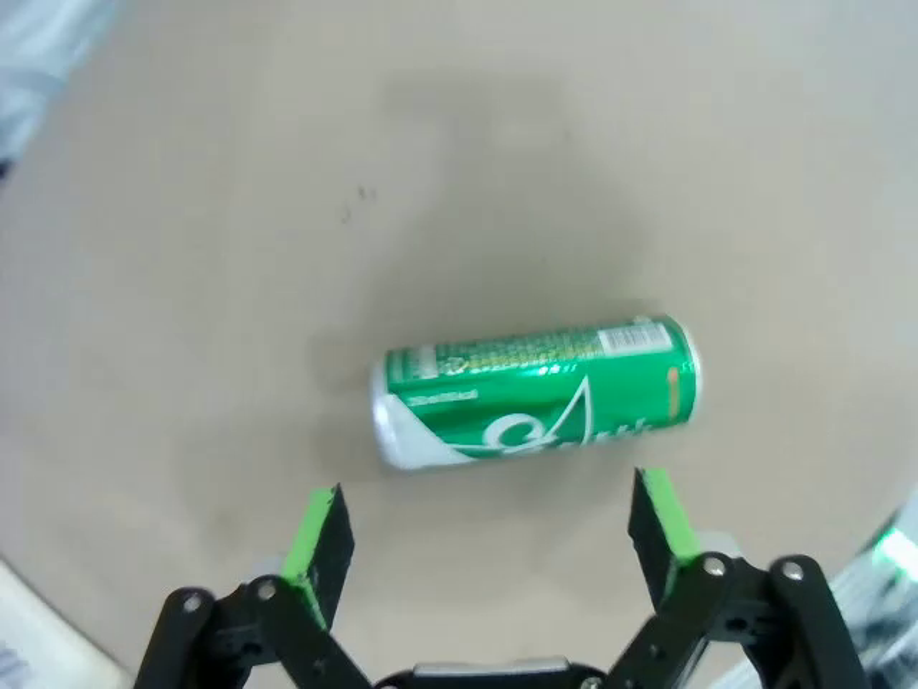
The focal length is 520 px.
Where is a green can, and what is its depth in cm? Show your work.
Position in the image: (537, 389)
Edges: (372, 414), (699, 372)
Size in the image = √((699 − 372)² + (414 − 372)²) = 330 px
Physical size ≈ 13.4 cm
Depth = focal length × physical size / size in the image = 520 × 13.4 / 330 = 21.1 cm
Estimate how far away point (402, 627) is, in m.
0.285
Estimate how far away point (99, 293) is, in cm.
22.7
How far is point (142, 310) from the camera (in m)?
0.231
